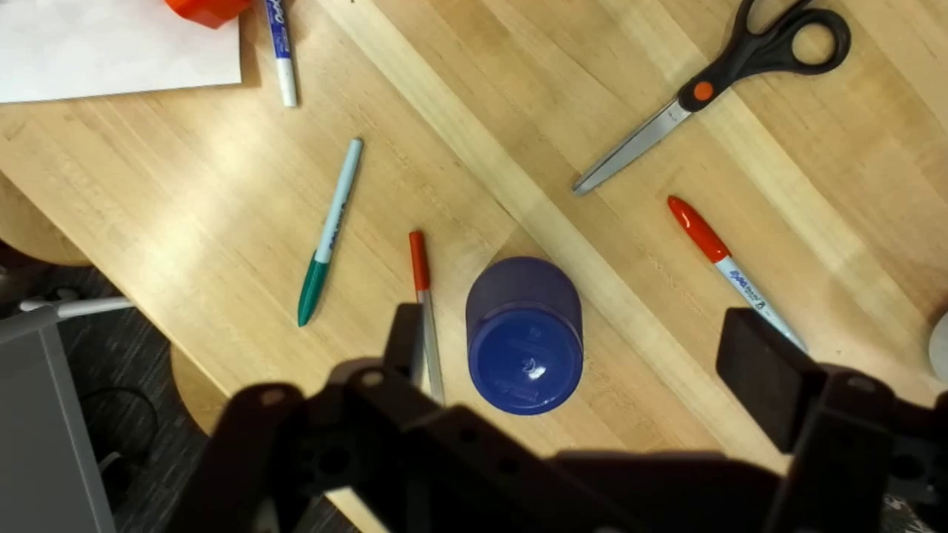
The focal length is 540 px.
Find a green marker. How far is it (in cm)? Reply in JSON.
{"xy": [317, 271], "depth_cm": 38.7}
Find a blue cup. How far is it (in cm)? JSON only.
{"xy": [524, 309], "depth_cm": 27.0}
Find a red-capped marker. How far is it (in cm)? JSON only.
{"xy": [692, 223], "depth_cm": 35.7}
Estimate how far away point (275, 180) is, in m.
0.387
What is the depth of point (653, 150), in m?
0.359
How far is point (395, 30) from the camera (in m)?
0.359
